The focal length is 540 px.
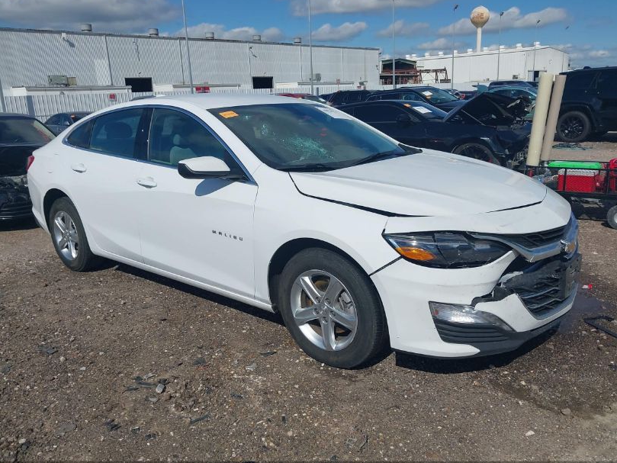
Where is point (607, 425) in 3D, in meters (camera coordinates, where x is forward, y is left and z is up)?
(2.81, -1.54, -1.00)

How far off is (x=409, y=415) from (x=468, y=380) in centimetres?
53

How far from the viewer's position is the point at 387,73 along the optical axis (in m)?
68.0

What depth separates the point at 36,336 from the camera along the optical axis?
4.03m

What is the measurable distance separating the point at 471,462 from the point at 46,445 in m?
2.13

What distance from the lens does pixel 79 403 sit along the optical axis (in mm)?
3144

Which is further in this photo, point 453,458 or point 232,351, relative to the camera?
point 232,351

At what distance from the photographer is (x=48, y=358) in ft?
12.1

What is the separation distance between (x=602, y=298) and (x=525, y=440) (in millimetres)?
2219

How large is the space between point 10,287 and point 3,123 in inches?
156

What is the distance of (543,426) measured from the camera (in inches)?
111

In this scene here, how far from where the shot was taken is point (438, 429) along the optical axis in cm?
283

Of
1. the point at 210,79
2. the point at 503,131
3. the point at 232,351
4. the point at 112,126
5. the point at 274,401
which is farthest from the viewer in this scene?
the point at 210,79

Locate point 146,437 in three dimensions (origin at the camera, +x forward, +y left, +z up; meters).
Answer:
(2.82, 0.84, -1.07)

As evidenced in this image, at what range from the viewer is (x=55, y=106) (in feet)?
92.2

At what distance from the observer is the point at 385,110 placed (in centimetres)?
1018

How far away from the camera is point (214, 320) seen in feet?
13.7

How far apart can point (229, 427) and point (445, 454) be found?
112cm

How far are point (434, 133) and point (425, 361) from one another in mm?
6144

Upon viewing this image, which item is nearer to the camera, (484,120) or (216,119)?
(216,119)

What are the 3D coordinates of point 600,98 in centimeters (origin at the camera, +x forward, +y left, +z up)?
(1324, -710, 325)

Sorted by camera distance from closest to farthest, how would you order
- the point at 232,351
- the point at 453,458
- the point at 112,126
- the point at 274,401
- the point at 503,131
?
1. the point at 453,458
2. the point at 274,401
3. the point at 232,351
4. the point at 112,126
5. the point at 503,131

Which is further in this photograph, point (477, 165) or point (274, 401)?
point (477, 165)
